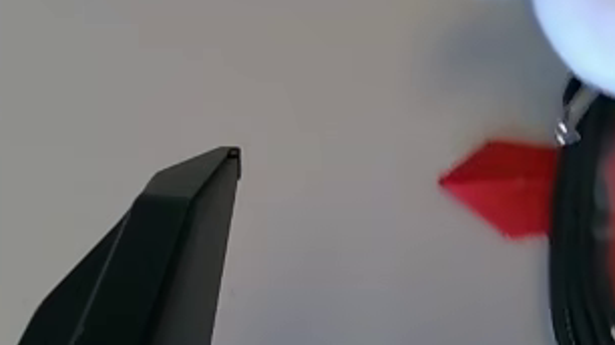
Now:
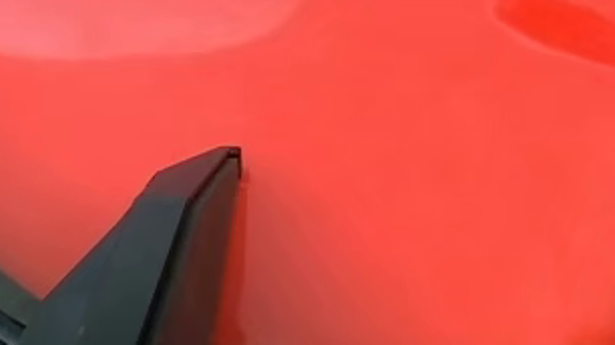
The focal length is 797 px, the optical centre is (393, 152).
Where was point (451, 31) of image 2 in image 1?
out of view
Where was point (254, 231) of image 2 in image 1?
out of view
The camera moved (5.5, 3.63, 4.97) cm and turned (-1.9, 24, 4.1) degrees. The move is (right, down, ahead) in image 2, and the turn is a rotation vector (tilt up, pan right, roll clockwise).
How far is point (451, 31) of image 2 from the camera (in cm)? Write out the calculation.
In image 1: out of view, so can't triangulate
Depth ≈ 14.9 cm
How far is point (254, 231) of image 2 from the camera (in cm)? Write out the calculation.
In image 1: out of view, so can't triangulate
Depth ≈ 13.2 cm
